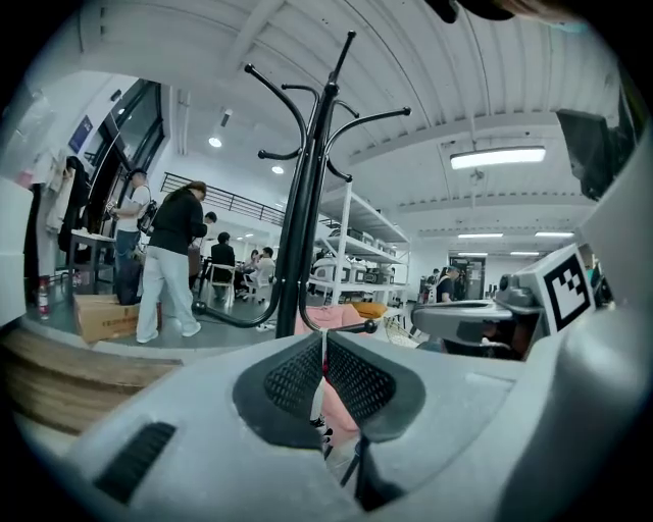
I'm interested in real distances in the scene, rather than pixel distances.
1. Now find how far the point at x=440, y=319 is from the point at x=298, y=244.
213 millimetres
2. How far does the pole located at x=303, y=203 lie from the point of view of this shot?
251 millimetres
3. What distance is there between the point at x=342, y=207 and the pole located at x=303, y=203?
1519 millimetres
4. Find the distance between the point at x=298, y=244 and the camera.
245 millimetres
